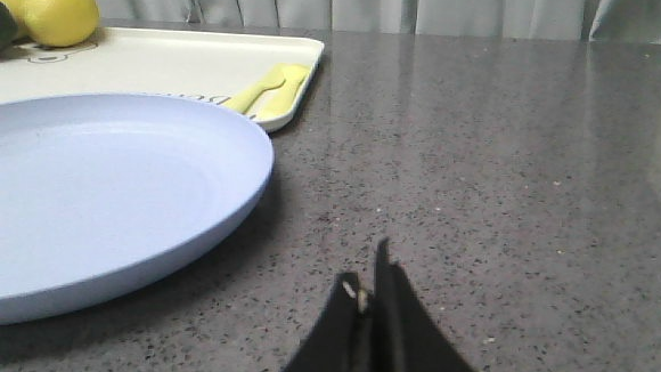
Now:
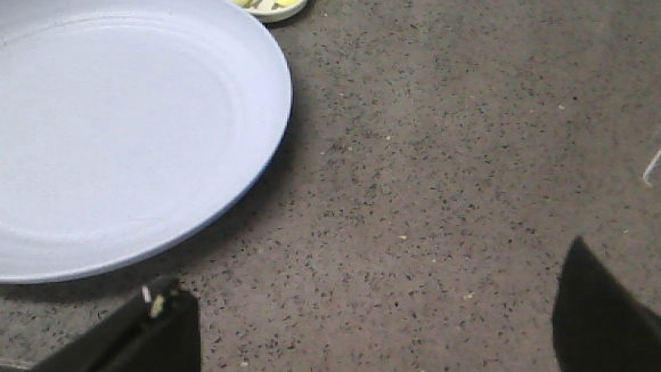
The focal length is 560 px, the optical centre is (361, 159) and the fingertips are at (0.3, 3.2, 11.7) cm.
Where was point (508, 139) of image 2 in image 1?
[507, 208]
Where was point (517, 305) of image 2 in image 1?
[551, 347]
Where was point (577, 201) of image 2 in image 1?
[595, 252]
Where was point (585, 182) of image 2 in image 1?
[599, 237]
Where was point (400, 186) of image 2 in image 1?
[395, 247]
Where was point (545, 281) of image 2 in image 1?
[579, 323]
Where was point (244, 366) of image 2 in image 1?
out of view
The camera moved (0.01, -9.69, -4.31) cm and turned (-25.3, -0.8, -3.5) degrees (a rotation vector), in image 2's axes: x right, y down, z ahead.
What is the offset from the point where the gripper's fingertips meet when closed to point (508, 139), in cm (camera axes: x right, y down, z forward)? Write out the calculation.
Match in image 1: (507, 208)
Lens distortion: small
Without the rotation = (507, 208) rotated by (25.3, 0.8, 3.5) degrees = (529, -38)
Parallax in y = -38 - 139 = -177 px
Pixels from centre = -38 - 159 = -197 px
Depth = (focal length × move down - pixels from centre × move ahead) / parallax = (560 × (-9.69) - (-197) × (-4.31)) / (-177) = (-5426.4 - 849.07) / (-177) = -6275.47 / (-177) = 35.5 cm
Right of the camera = (x - centre x) × depth / focal length = (508 - 361) × 35.5 / 560 = 9.3 cm
Down from the camera = (y - centre y) × depth / focal length = (139 - 159) × 35.5 / 560 = -1.3 cm
From the fingertips = (right, down, depth) - fingertips = (9.3, -1.3, 35.5) - (0.3, 3.2, 11.7) = (9.0, -4.5, 23.8) cm
If I closed now, would that point be between the fingertips? no
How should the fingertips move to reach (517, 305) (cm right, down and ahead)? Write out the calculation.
Match in image 1: (551, 347)
Lens distortion: small
Without the rotation = (551, 347) rotated by (25.3, 0.8, 3.5) degrees = (546, 104)
Parallax in y = 104 - 305 = -201 px
Pixels from centre = 104 - 159 = -55 px
Depth = (focal length × move down - pixels from centre × move ahead) / parallax = (560 × (-9.69) - (-55) × (-4.31)) / (-201) = (-5426.4 - 237.05) / (-201) = -5663.45 / (-201) = 28.2 cm
Right of the camera = (x - centre x) × depth / focal length = (517 - 361) × 28.2 / 560 = 7.9 cm
Down from the camera = (y - centre y) × depth / focal length = (305 - 159) × 28.2 / 560 = 7.4 cm
From the fingertips = (right, down, depth) - fingertips = (7.9, 7.4, 28.2) - (0.3, 3.2, 11.7) = (7.6, 4.2, 16.5) cm
If I closed now, would that point be between the fingertips? no
